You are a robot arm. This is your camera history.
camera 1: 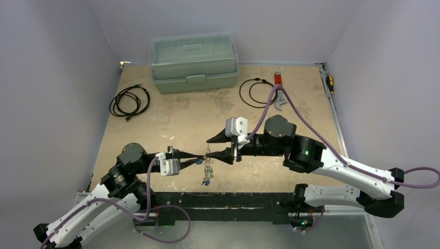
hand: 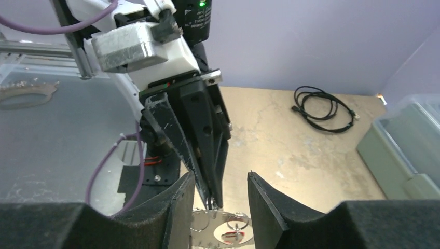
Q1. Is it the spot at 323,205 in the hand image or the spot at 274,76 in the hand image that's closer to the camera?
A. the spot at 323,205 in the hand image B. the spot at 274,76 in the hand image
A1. A.

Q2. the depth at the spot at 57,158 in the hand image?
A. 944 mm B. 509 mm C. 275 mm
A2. B.

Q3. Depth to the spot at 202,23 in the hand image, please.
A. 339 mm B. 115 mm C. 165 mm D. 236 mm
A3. D.

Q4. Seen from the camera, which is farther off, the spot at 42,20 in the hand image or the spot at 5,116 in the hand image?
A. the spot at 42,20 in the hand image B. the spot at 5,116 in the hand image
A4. A.

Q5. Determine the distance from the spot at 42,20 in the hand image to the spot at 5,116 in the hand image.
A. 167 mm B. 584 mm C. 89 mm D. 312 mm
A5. D.

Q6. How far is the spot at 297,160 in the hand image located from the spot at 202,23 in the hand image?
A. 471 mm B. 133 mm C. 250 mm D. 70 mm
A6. A.

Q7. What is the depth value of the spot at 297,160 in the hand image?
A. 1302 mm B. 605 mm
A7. B.

